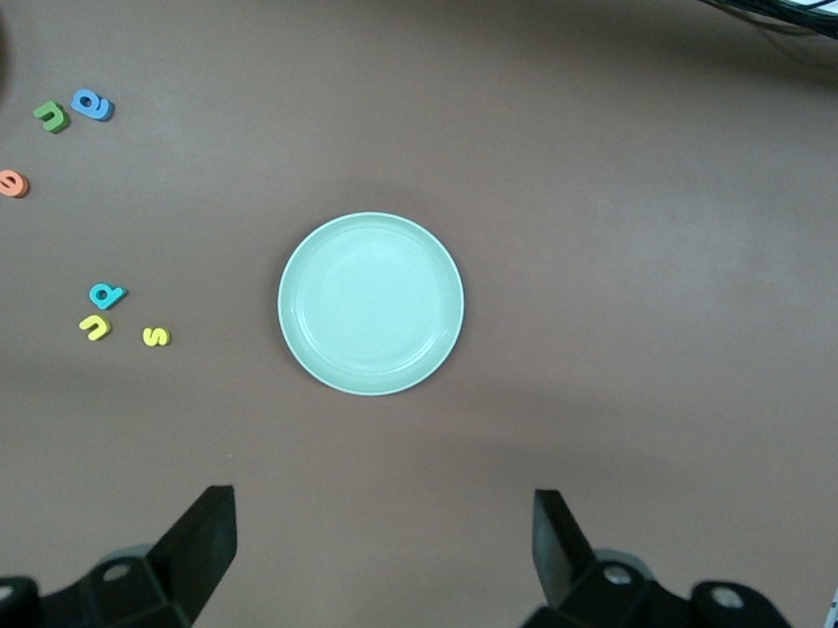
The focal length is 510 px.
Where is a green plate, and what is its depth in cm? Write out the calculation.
Pixel: (371, 300)
Edge pixels: (278, 303), (464, 303)
Span in pixels = 464 - 278 = 186 px
Actual span ≈ 19.9 cm
Distance = focal length × actual span / span in pixels = 510 × 19.9 / 186 = 54.6 cm
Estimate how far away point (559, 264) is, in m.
0.582
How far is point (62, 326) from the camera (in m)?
0.540
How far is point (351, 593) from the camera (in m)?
0.611
